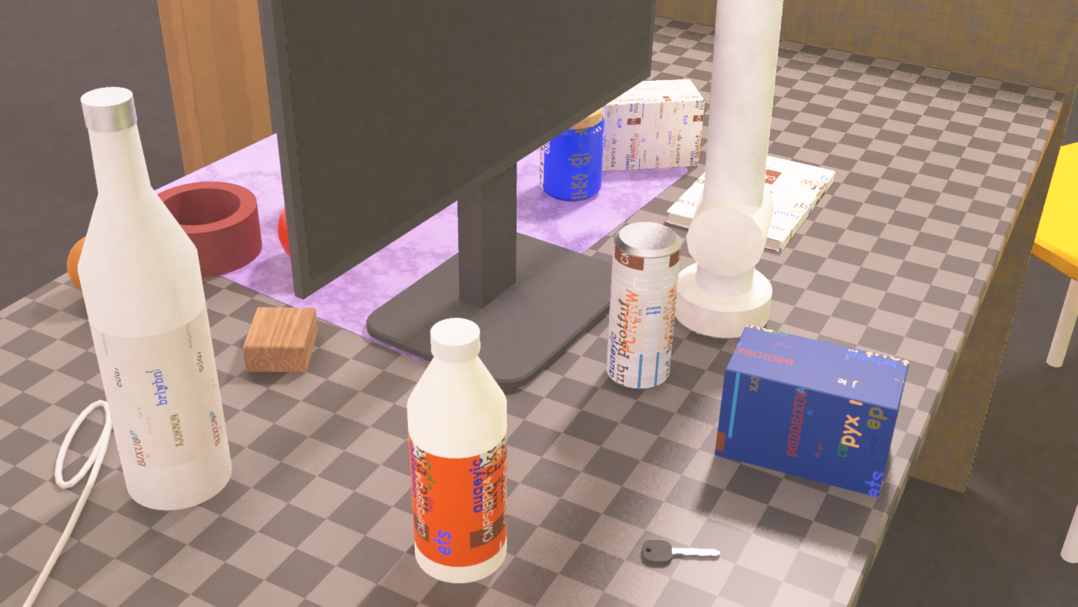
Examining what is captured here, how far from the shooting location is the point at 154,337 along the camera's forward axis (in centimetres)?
76.8

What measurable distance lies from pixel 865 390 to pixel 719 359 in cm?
18.9

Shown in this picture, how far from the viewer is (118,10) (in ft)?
12.530

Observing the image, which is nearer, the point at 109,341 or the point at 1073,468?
the point at 109,341

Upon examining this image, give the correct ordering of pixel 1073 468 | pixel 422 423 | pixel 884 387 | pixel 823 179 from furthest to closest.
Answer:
pixel 1073 468 > pixel 823 179 > pixel 884 387 > pixel 422 423

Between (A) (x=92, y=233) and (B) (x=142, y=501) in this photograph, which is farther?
(B) (x=142, y=501)

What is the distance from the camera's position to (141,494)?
843 millimetres

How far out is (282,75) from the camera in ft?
2.410

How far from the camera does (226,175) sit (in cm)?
129.6

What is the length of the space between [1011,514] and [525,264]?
44.45 inches

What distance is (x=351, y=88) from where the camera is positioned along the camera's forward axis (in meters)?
0.794

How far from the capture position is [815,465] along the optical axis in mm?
876

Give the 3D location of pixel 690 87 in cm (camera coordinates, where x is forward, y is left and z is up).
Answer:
(132.0, -17.0, 24.2)

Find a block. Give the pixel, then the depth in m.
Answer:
(280, 340), 0.983 m

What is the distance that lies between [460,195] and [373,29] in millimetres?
190

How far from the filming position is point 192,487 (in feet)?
2.759

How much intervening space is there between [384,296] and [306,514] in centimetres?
29.5

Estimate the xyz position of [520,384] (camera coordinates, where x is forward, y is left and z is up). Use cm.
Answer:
(97.3, 1.5, -6.7)
